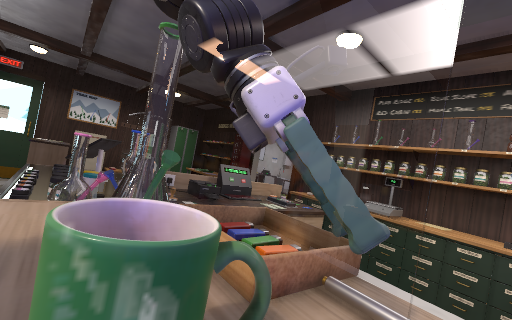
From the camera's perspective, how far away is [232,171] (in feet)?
6.673

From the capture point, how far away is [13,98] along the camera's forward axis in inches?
276.94

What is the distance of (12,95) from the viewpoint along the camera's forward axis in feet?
23.018
